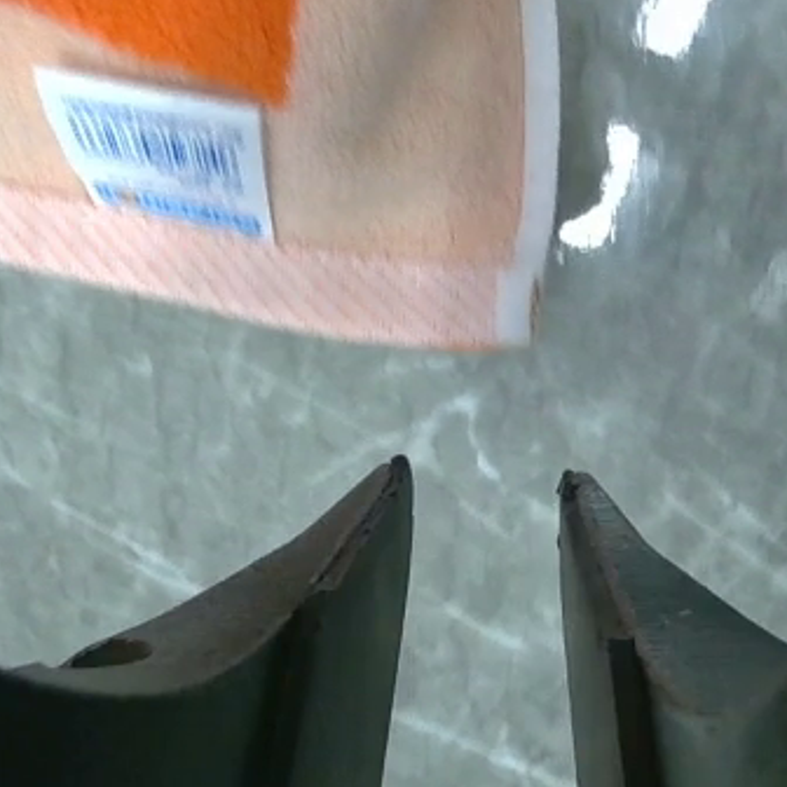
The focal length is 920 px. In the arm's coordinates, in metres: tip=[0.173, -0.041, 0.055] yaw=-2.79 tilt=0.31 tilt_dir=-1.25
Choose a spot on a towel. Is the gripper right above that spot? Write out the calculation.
Towel: pixel (209, 59)
Where the gripper would land: (493, 332)
Offset right in the image ≈ -0.045 m
Offset up in the image ≈ 0.059 m
Image right, in the arm's axes = (cos(yaw), sin(yaw)) = (cos(-2.79), sin(-2.79)) = (-0.939, -0.344)
Image up, in the arm's axes = (-sin(yaw), cos(yaw)) = (0.344, -0.939)
Move = offset right × image right + offset up × image up = -0.045 × (-0.939, -0.344) + 0.059 × (0.344, -0.939) = (0.063, -0.040) m
Target = tip + move = (0.173, -0.041) + (0.063, -0.040) = (0.236, -0.081) m
Length of the move = √(0.063² + (-0.040)²) = 0.075 m
Lined up (within 0.02 m)? 0.075 ≥ 0.02, so no
